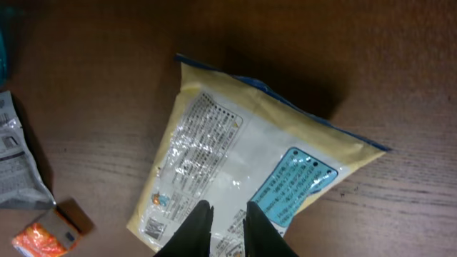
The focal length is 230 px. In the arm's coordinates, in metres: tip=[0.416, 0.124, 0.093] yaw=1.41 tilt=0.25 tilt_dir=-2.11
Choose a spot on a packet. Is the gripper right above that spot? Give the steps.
Packet: at (248, 150)
Where the gripper would land: (247, 155)
Gap right in the image: about 0.001 m
Gap up in the image: about 0.003 m
Image right, in the arm's axes = (cos(yaw), sin(yaw)) = (cos(1.41), sin(1.41)) = (0.160, 0.987)
Image up, in the arm's axes = (-sin(yaw), cos(yaw)) = (-0.987, 0.160)
Move = gap right * image right + gap up * image up = 0.001 * (0.160, 0.987) + 0.003 * (-0.987, 0.160) = (-0.003, 0.001) m
Goal = tip + move = (0.416, 0.124) + (-0.003, 0.001) = (0.413, 0.125) m
Length of the move = sqrt((-0.003)^2 + 0.001^2) = 0.003 m
Lined up (within 0.02 m)? 0.003 < 0.02, so yes
